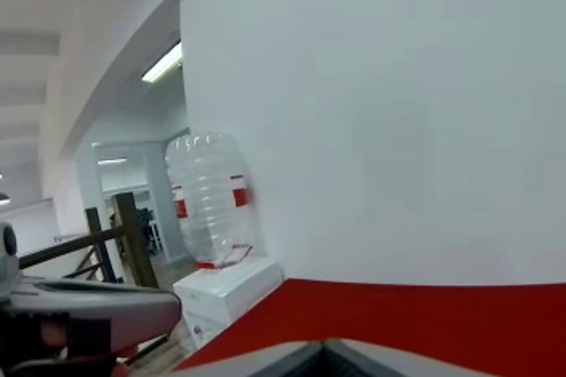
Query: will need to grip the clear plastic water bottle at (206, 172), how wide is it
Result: approx. 23.9 centimetres
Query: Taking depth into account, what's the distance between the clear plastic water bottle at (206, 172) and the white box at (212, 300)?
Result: approx. 39.6 centimetres
